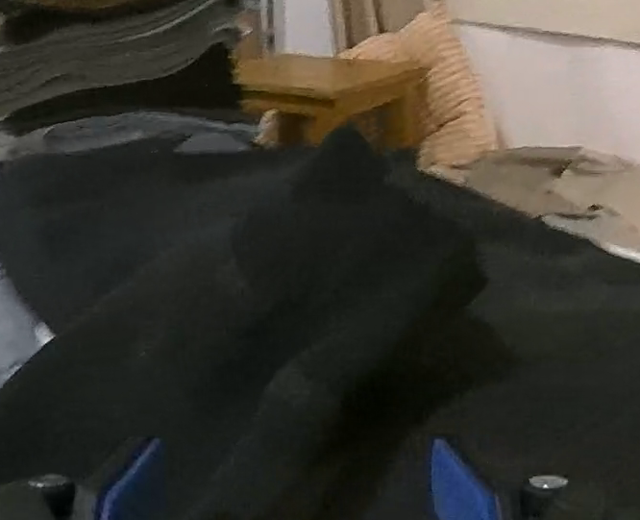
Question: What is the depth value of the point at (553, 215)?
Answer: about 98.8 cm

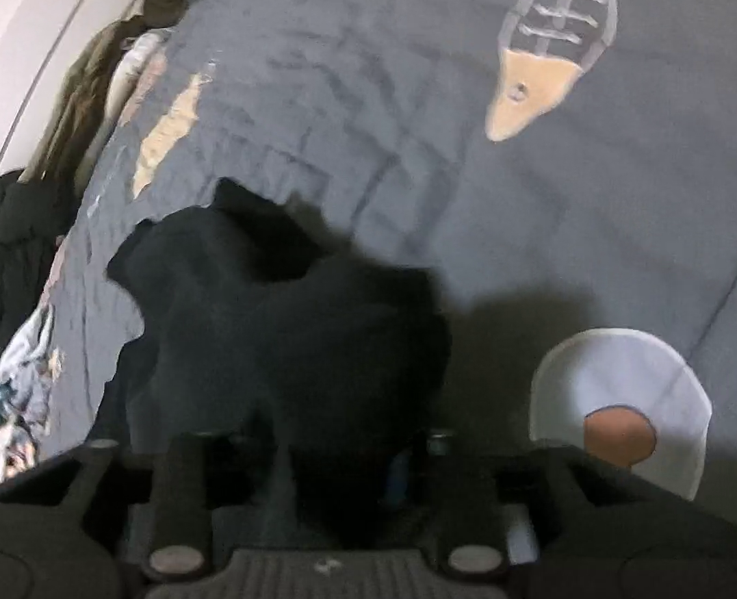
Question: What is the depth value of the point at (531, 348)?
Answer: about 15.8 cm

